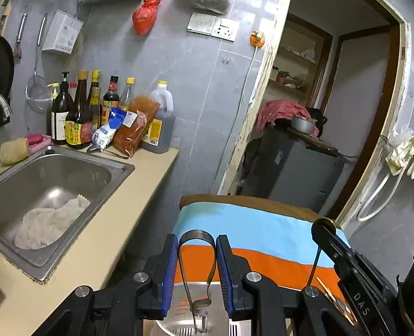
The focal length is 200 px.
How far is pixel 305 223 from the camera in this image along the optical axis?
0.488m

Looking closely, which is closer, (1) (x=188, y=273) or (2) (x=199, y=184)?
(1) (x=188, y=273)

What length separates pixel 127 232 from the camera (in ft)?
1.078

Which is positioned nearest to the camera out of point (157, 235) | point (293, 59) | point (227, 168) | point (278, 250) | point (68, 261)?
point (68, 261)

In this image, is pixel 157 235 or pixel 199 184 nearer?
pixel 199 184

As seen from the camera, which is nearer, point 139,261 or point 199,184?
point 199,184

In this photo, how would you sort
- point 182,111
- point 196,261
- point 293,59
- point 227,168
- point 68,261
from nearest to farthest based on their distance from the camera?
point 68,261 → point 196,261 → point 182,111 → point 227,168 → point 293,59

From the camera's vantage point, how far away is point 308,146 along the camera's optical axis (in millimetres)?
1133

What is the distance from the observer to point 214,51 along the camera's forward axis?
2.008ft

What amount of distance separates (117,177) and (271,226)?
415mm

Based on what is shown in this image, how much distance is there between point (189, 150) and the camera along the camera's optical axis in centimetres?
76.8

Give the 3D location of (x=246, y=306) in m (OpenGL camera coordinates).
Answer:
(0.016, -0.052, -0.060)

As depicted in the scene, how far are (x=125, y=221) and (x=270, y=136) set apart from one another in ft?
4.380

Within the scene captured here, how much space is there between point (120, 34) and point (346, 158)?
1536 mm

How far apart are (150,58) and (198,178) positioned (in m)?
0.527

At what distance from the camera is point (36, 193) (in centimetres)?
44.3

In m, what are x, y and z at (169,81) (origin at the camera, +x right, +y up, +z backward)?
(-0.135, 0.325, -0.664)

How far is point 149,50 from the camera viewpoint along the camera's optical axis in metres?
0.615

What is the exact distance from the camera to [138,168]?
55.3 cm

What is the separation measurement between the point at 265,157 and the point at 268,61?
915 millimetres

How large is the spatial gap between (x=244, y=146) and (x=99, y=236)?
621 millimetres

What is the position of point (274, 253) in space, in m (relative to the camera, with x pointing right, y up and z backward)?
(0.146, -0.177, -0.370)

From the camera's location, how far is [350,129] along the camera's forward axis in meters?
1.191
